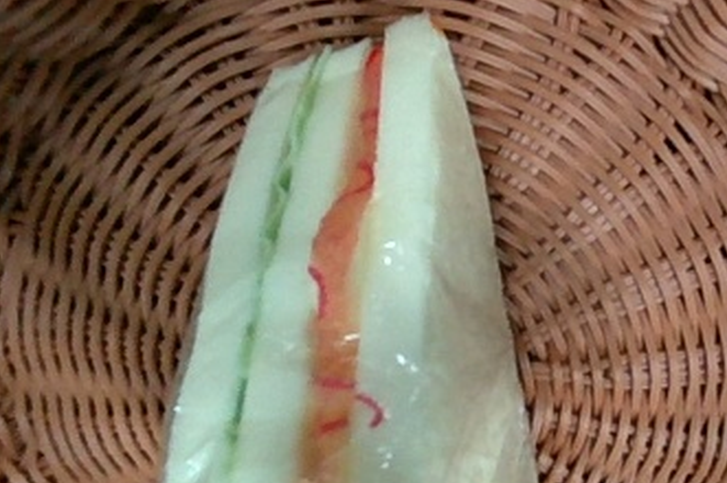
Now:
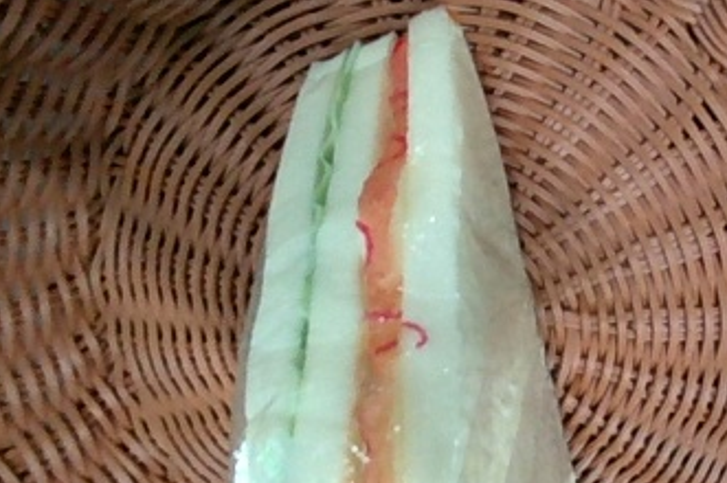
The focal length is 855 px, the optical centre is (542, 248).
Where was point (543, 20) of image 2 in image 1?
[492, 39]
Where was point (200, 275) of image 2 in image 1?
[119, 341]
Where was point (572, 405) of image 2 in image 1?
[546, 464]
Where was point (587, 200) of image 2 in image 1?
[552, 238]
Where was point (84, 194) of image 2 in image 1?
out of view
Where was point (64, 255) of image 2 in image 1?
out of view
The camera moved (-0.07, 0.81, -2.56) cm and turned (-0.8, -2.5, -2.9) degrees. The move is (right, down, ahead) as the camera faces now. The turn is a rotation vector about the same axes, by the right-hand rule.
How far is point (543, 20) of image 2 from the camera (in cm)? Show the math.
Match in image 1: (492, 39)
Lens distortion: small
With the camera's turn undone = (492, 39) rotated by (0.8, 2.5, 2.9) degrees = (540, 25)
Shift in y = 25 - 20 = 5 px, too small to triangulate
Depth ≈ 22.9 cm
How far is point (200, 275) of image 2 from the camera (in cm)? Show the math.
Match in image 1: (119, 341)
Lens distortion: small
With the camera's turn undone = (119, 341) rotated by (0.8, 2.5, 2.9) degrees = (161, 307)
Shift in x = 161 - 200 = -39 px
Pixels from centre = 161 - 542 = -381 px
Depth = (focal length × move right - pixels from centre × move ahead) / shift = (855 × (-0.07) - (-381) × (-2.56)) / (-39) = (-59.85 - 975.36) / (-39) = -1035.21 / (-39) = 26.5 cm
